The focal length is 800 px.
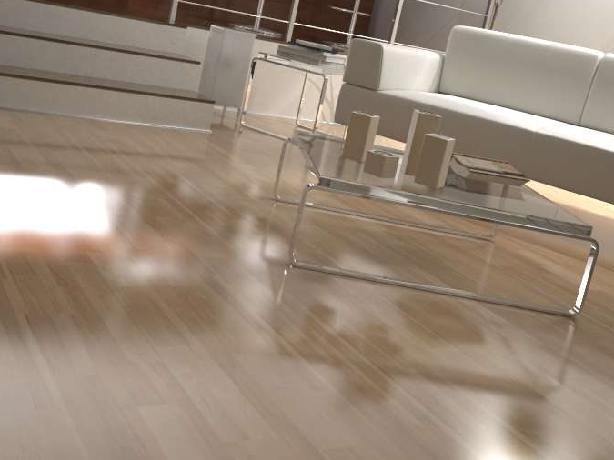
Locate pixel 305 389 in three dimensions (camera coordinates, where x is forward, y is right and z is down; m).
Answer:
(1.45, 0.00, 0.28)

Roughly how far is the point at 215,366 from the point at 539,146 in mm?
2032

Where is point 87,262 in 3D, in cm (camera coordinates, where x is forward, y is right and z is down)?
(179, -49, 7)

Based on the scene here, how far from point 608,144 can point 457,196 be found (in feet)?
3.87

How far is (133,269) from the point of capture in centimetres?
181

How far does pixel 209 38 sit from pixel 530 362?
293cm

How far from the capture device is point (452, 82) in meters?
3.89

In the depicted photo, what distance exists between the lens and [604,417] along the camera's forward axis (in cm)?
163

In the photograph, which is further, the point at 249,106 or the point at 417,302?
the point at 249,106

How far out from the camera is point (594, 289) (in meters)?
2.53

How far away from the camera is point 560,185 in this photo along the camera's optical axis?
308cm

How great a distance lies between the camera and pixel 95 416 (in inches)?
47.5

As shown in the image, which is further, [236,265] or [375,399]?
[236,265]

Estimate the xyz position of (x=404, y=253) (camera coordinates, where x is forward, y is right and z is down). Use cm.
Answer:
(245, 29, 7)

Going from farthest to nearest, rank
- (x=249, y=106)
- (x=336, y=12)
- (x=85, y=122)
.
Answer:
(x=336, y=12) → (x=249, y=106) → (x=85, y=122)

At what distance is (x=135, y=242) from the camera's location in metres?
1.99

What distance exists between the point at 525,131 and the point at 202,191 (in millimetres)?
1316

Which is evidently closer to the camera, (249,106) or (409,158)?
(409,158)

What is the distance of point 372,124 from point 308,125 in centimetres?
237

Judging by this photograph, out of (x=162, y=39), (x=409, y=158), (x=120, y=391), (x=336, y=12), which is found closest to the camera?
(x=120, y=391)

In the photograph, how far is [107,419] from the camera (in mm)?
1208

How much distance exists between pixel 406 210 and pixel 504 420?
156 cm

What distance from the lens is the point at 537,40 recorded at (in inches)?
147
